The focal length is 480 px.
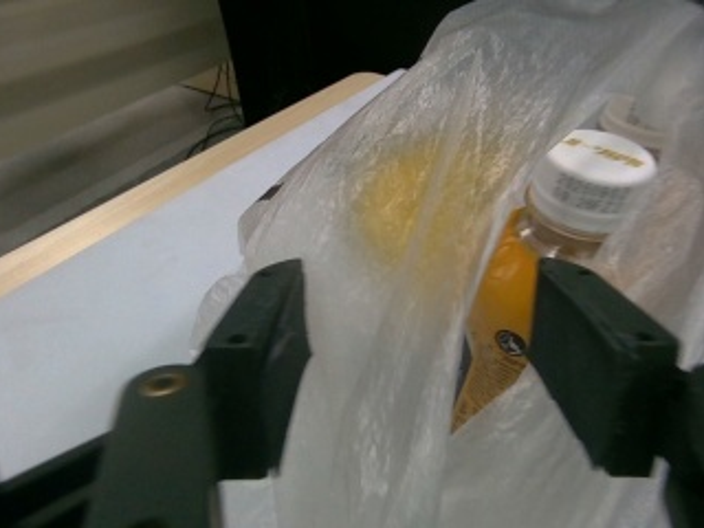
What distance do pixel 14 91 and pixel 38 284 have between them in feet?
4.231

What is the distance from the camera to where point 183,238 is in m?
0.365

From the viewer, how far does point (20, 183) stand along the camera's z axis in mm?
1681

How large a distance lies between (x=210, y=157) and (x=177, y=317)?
22.9 cm

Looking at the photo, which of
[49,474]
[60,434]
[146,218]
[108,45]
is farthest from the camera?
[108,45]

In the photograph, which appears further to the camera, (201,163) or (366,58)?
(366,58)

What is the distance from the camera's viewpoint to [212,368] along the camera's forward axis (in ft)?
0.238

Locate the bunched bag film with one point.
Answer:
(403, 273)

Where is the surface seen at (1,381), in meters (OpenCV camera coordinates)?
(-0.195, 0.066, 0.273)

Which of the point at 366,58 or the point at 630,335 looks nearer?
the point at 630,335

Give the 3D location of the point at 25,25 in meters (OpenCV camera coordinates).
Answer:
(-0.845, -0.620, 1.271)

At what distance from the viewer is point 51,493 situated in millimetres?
64

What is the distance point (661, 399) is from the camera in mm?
68

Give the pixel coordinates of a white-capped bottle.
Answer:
(570, 221)

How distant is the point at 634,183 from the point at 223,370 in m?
0.106

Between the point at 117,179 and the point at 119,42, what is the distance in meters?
0.484

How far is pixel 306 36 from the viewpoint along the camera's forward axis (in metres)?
1.240

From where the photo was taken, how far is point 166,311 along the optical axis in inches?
12.23

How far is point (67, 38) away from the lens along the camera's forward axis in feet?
4.484
